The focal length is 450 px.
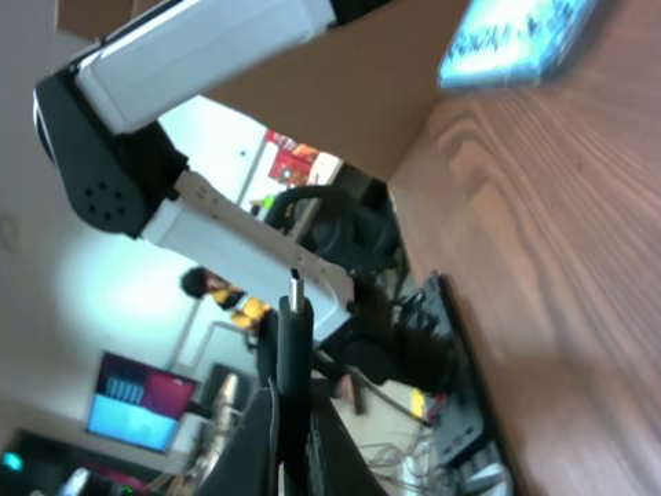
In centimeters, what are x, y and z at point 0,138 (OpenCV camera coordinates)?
(-197.3, -65.6, 249.1)

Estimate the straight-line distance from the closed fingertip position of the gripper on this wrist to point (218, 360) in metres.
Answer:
3.148

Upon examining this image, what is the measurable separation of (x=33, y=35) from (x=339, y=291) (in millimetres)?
2759

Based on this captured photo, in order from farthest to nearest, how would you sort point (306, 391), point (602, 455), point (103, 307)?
point (103, 307), point (602, 455), point (306, 391)

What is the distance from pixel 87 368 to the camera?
3.217 m

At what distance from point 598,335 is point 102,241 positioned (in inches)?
117.48

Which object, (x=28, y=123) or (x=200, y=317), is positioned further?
(x=200, y=317)

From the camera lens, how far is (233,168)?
249.3 centimetres

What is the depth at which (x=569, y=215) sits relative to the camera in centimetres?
43.7

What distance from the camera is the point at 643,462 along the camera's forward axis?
0.297 m

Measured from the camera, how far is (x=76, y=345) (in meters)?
3.126

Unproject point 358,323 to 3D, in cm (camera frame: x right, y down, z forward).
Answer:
(2.5, 6.9, 41.6)

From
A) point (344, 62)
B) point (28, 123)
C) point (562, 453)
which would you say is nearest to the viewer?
point (562, 453)

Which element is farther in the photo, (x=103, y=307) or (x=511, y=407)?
(x=103, y=307)

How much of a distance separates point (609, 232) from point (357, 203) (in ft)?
5.522

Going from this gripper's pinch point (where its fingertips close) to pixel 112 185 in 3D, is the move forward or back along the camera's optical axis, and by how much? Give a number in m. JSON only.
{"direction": "forward", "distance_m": 0.226}

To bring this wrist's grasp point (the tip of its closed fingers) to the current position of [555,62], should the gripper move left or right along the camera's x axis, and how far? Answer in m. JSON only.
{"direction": "right", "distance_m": 0.054}

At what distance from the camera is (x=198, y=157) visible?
2.457m

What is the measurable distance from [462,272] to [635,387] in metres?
0.265

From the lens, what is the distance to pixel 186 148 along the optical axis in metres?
2.428

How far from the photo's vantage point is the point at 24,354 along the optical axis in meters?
3.131

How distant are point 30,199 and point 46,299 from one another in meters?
0.746

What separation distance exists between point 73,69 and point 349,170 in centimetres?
182.9

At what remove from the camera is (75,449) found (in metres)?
3.525

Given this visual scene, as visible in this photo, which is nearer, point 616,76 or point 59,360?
point 616,76

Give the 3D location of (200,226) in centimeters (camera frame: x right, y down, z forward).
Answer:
(-10.7, -1.8, 36.0)

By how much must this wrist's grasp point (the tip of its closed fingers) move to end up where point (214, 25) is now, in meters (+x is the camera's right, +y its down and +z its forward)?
(-0.065, -0.175, 0.181)
